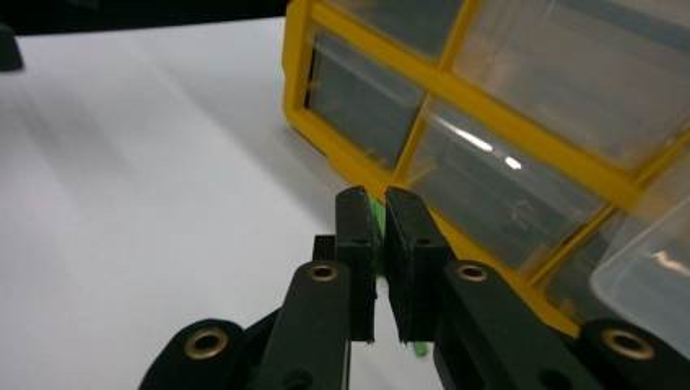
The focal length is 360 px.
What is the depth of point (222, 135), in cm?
32.2
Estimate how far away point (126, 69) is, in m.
0.367
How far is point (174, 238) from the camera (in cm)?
23.4
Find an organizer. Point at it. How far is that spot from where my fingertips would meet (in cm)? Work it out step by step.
Where the fingertips would meet: at (372, 215), depth ≈ 11.2 cm
Organizer: at (503, 106), depth ≈ 20.2 cm
Ahead = object depth - fingertip depth = 20.2 - 11.2 = 9.0 cm
Right of the fingertips ≈ 8.3 cm
Down from the fingertips ≈ -5.7 cm
Straight-line distance = √(ahead² + right² + down²) = √(9.0² + 8.3² + (-5.7)²) = 13.5 cm
